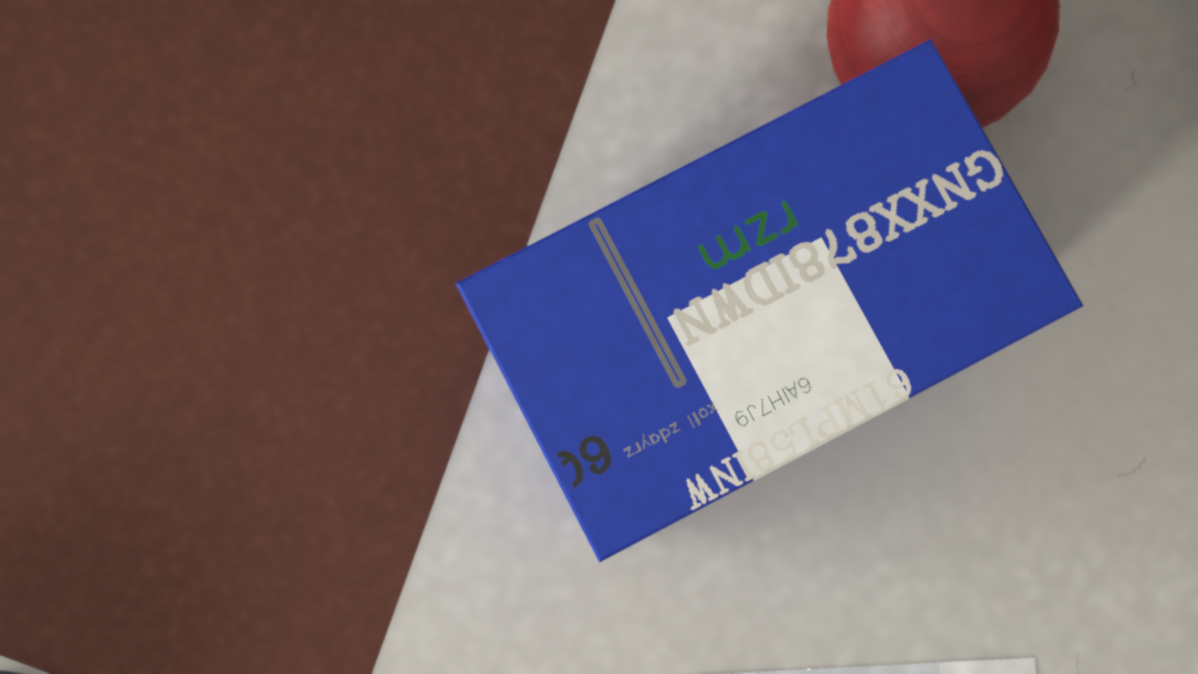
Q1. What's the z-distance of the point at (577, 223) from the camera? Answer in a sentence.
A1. The distance between the camera and the point at (577, 223) comes out to 26.1 centimetres.

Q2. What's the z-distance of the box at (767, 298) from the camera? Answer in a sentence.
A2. The distance between the camera and the box at (767, 298) comes out to 25.9 centimetres.

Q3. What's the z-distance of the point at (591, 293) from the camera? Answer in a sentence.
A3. The distance between the camera and the point at (591, 293) comes out to 25.9 centimetres.

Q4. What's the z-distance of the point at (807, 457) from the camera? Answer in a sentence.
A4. The distance between the camera and the point at (807, 457) comes out to 34.1 centimetres.

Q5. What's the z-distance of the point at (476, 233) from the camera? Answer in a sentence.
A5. The distance between the camera and the point at (476, 233) comes out to 34.8 centimetres.

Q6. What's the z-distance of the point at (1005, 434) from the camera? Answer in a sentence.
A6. The distance between the camera and the point at (1005, 434) comes out to 34.2 centimetres.

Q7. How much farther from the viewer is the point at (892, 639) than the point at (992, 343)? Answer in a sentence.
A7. The difference in camera distance, the point at (892, 639) minus the point at (992, 343), is 7.8 centimetres.

